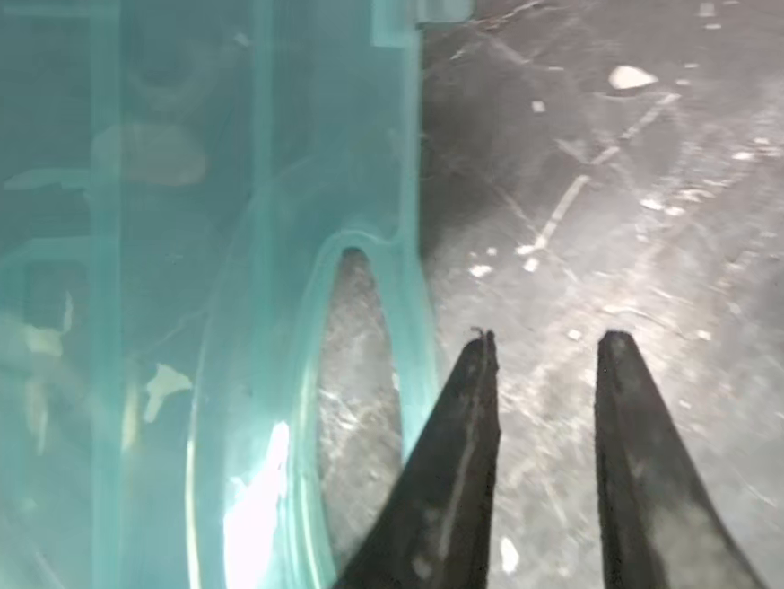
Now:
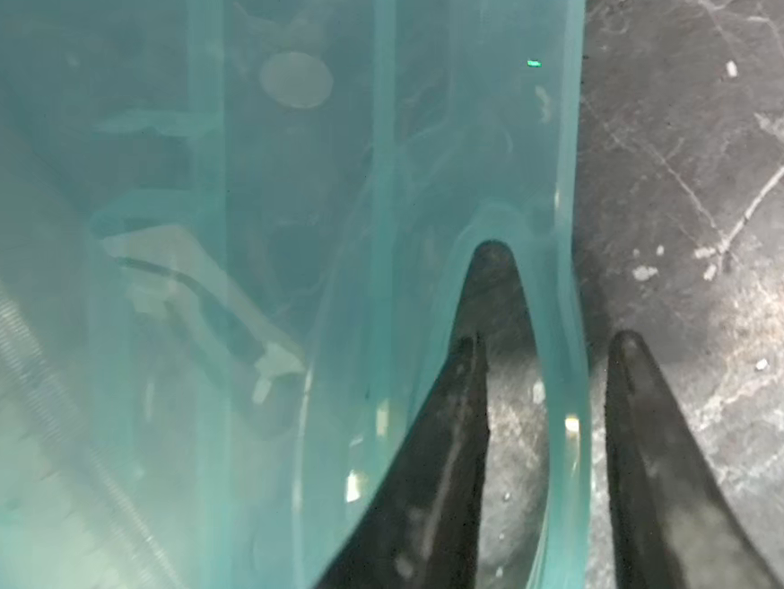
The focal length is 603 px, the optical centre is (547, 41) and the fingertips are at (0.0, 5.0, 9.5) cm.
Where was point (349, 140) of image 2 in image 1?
[230, 181]
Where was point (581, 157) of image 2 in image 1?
[424, 182]
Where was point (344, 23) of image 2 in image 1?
[227, 86]
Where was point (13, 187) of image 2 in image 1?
out of view
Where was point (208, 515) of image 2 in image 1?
[101, 536]
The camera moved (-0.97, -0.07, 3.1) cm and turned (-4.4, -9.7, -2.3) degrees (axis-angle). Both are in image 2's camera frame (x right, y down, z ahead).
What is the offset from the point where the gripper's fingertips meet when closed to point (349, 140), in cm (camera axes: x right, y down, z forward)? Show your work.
In image 1: (230, 181)
Lens distortion: small, but non-square pixels can throw off triangulation
Depth ~ 9.5 cm
Right of the camera = (x - centre x) * depth / focal length = (349 - 547) * 9.5 / 603 = -3.1 cm
Down from the camera = (y - centre y) * depth / focal length = (140 - 41) * 9.5 / 603 = 1.6 cm
From the fingertips = (right, down, depth) - fingertips = (-3.1, 1.6, 9.5) - (0.0, 5.0, 9.5) = (-3.1, -3.4, 0.0) cm
Between the fingers? no
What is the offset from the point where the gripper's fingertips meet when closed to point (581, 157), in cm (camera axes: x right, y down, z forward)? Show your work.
In image 1: (424, 182)
Lens distortion: small
Without the rotation = (424, 182) rotated by (4.4, 9.7, 2.3) degrees = (524, 129)
Shift in x = 524 - 581 = -57 px
Pixels from centre = 524 - 547 = -23 px
Depth = (focal length * move right - pixels from centre * move ahead) / shift = (603 * (-0.97) - (-23) * 3.1) / (-57) = (-584.91 - (-71.3)) / (-57) = -513.61 / (-57) = 9.0 cm
Right of the camera = (x - centre x) * depth / focal length = (581 - 547) * 9.0 / 603 = 0.5 cm
Down from the camera = (y - centre y) * depth / focal length = (157 - 41) * 9.0 / 603 = 1.7 cm
From the fingertips = (right, down, depth) - fingertips = (0.5, 1.7, 9.0) - (0.0, 5.0, 9.5) = (0.5, -3.3, -0.5) cm
Between the fingers? no
